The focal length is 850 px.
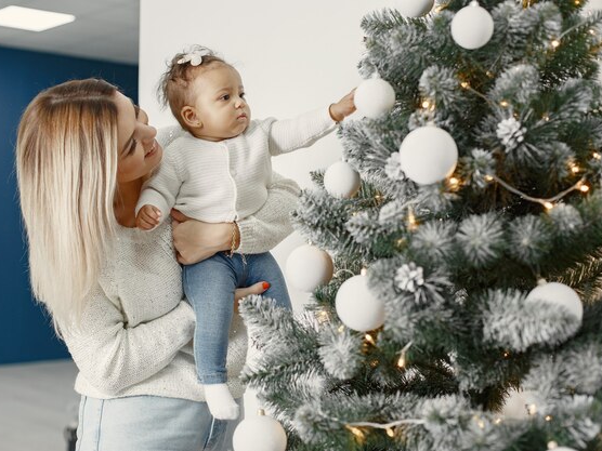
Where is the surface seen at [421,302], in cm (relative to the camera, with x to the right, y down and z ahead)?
(13, 8, 94)

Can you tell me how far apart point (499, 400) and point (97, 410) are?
2.20ft

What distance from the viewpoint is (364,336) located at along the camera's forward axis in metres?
1.03

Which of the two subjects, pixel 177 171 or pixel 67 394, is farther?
pixel 67 394

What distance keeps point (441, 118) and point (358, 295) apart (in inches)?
9.1

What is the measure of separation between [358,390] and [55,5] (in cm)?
516

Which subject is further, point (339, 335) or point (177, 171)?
point (177, 171)

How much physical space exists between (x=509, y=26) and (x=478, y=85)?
0.29ft

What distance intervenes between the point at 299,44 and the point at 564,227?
1.27 m

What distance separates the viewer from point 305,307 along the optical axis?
1.19 metres

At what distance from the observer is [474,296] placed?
0.98 meters

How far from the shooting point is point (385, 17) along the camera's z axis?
1.15 m

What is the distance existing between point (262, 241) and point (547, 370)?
0.66m

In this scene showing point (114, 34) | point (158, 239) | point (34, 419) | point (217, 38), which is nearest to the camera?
point (158, 239)

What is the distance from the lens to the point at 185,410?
55.8 inches

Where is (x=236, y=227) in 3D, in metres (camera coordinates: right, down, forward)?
(-0.11, 0.00, 1.45)

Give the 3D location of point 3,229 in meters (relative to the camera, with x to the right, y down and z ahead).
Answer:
(-2.51, 0.04, 7.14)

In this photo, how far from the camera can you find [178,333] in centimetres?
141

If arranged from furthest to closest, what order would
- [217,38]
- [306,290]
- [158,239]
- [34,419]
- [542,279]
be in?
[34,419], [217,38], [158,239], [306,290], [542,279]

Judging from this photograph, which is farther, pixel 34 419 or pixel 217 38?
pixel 34 419

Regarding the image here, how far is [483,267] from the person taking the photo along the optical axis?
3.29ft

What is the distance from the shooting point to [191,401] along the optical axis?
143 cm

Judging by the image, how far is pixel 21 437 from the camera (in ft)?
16.2
